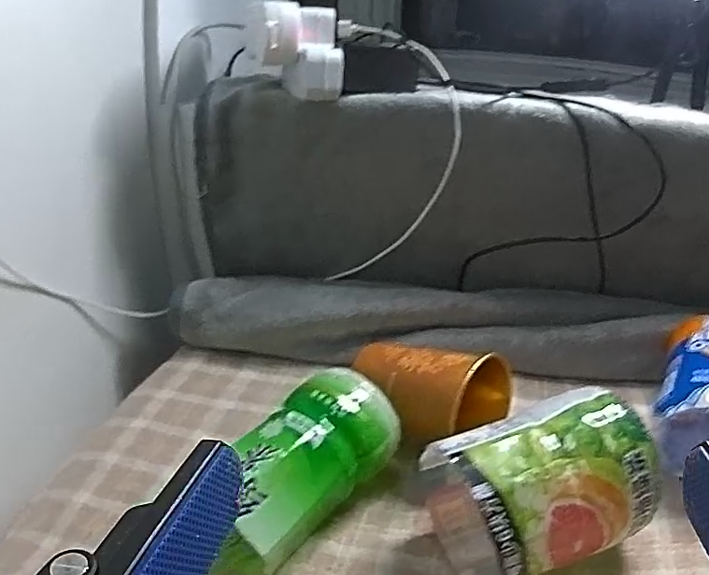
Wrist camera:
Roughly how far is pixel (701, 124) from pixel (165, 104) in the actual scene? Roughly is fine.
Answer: Approximately 18 inches.
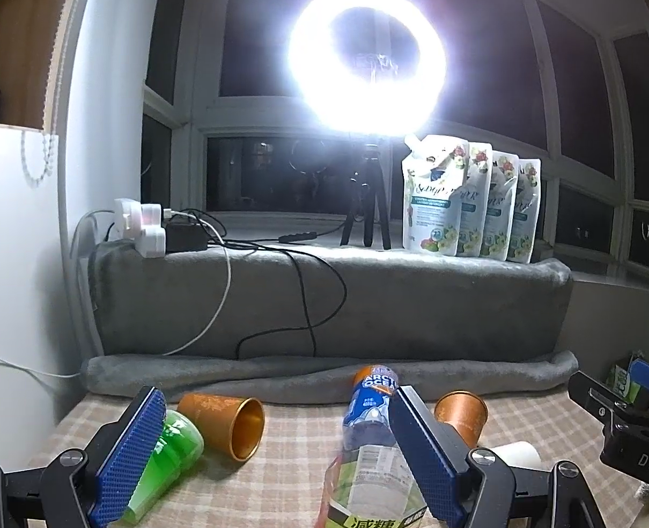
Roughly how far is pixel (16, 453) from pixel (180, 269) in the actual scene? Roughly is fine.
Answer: Approximately 14 inches.
